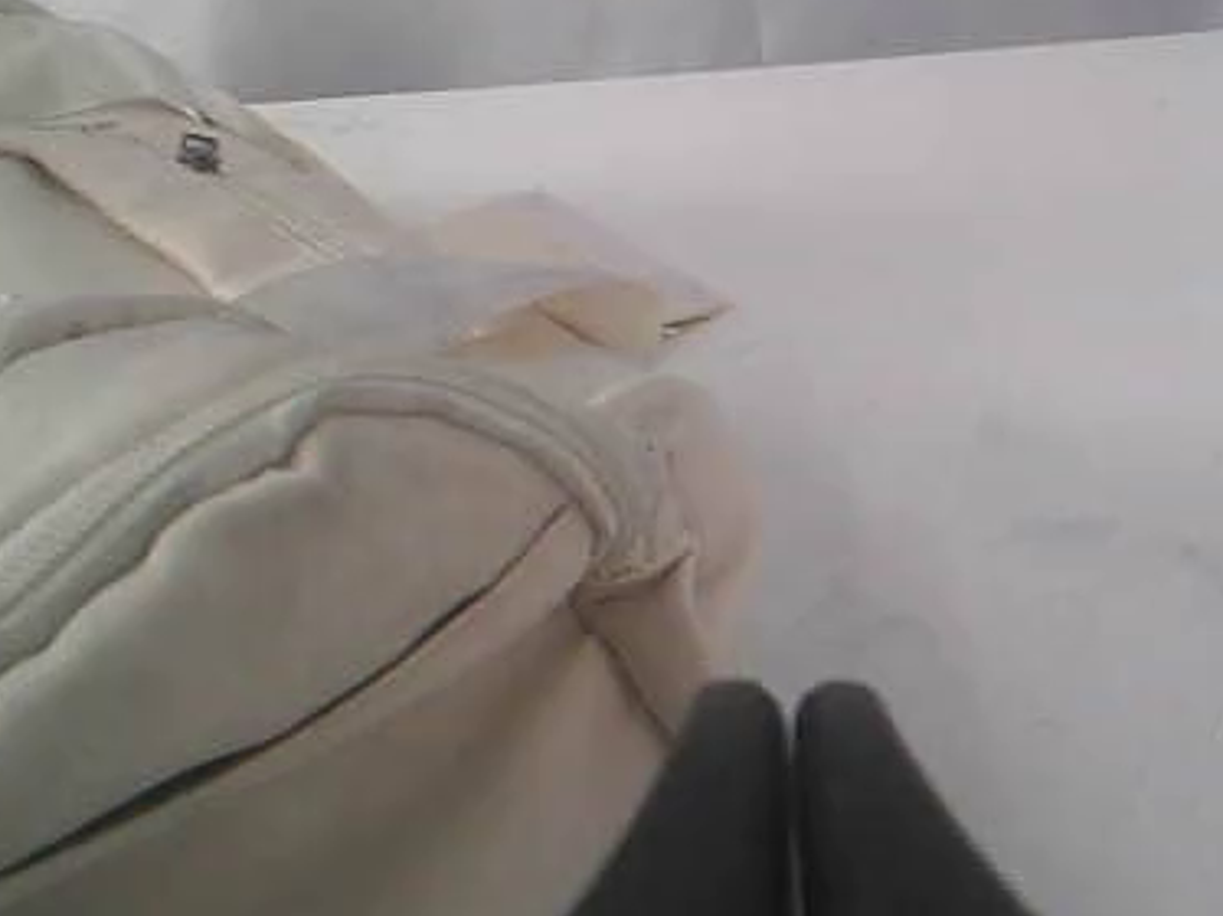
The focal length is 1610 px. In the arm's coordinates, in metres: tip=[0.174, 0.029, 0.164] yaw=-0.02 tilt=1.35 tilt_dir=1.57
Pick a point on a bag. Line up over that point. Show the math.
Bag: pixel (76, 704)
Where the gripper would land: below the image
Offset right in the image: about -0.087 m
Offset up in the image: about 0.065 m
Image right, in the arm's axes = (cos(yaw), sin(yaw)) = (cos(-0.02), sin(-0.02)) = (1.000, -0.020)
Image up, in the arm's axes = (-sin(yaw), cos(yaw)) = (0.020, 1.000)
Move = offset right * image right + offset up * image up = -0.087 * (1.000, -0.020) + 0.065 * (0.020, 1.000) = (-0.086, 0.067) m
New position = tip + move = (0.174, 0.029) + (-0.086, 0.067) = (0.088, 0.096) m
Length of the move = sqrt((-0.086)^2 + 0.067^2) = 0.109 m
Lined up before the move (within 0.02 m)? 0.109 >= 0.02, so no
